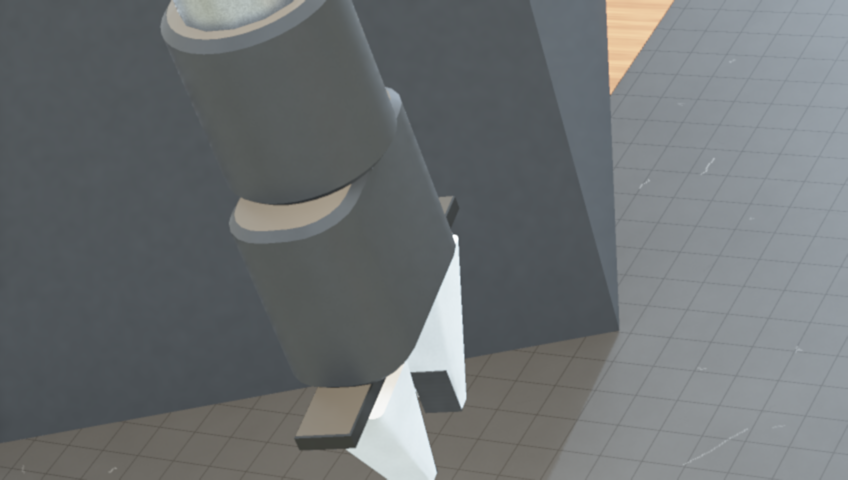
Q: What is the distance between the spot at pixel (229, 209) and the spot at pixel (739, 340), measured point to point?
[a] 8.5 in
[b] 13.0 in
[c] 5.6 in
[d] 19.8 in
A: [a] 8.5 in
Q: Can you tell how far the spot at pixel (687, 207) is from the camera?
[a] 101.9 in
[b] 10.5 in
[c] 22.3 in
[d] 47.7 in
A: [d] 47.7 in
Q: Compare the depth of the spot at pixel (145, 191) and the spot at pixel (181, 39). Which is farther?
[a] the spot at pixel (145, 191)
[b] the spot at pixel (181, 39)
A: [a] the spot at pixel (145, 191)
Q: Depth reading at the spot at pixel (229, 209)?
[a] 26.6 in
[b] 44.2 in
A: [b] 44.2 in
